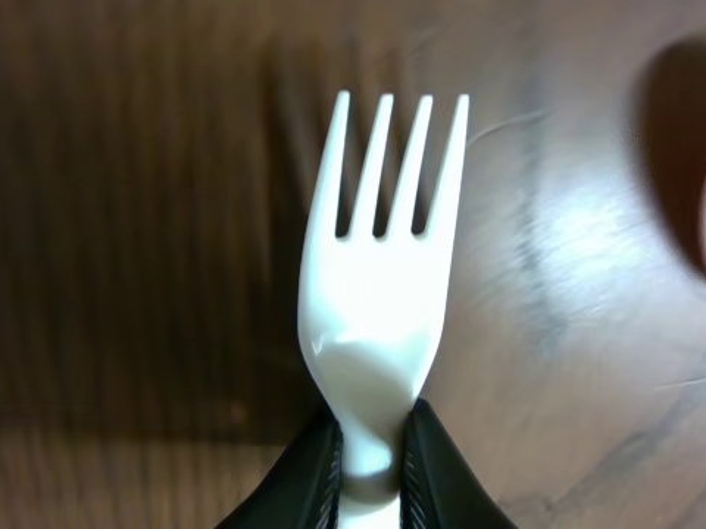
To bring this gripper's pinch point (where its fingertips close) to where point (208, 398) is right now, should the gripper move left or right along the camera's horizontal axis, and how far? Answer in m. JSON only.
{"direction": "left", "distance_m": 0.031}

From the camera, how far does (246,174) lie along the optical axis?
0.247ft

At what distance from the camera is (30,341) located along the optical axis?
0.085m

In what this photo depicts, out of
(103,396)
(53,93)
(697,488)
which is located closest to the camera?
(53,93)

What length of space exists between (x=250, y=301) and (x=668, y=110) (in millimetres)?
77

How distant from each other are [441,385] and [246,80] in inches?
2.60

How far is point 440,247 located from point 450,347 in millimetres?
23

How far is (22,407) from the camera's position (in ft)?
0.298

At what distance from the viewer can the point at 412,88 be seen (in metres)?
0.072

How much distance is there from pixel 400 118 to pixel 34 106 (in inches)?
2.11

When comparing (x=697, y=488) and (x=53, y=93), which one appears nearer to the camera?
(x=53, y=93)

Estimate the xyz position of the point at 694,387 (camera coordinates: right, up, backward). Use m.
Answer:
(0.073, -0.026, -0.099)

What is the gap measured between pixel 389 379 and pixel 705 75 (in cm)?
7.2

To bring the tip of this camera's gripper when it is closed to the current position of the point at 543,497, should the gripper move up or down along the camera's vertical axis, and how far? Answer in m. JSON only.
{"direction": "down", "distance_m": 0.020}

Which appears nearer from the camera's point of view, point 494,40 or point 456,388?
point 494,40

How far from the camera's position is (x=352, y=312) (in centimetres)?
8.1

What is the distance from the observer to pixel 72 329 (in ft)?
0.278

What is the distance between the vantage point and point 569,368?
0.095m

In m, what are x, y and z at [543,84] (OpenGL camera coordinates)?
(0.030, 0.028, -0.073)

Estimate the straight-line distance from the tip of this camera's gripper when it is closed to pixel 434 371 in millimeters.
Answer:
19

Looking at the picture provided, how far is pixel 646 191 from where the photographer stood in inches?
3.17

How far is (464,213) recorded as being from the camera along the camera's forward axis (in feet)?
0.263

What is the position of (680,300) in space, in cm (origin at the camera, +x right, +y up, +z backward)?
(6.4, -0.7, -9.0)

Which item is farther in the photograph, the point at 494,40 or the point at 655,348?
the point at 655,348

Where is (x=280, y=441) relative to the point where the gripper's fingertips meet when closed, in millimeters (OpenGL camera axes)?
(-18, -2, -3)

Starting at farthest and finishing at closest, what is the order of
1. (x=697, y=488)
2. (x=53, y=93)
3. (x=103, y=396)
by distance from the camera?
(x=697, y=488)
(x=103, y=396)
(x=53, y=93)

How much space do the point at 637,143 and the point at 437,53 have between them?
3.7 centimetres
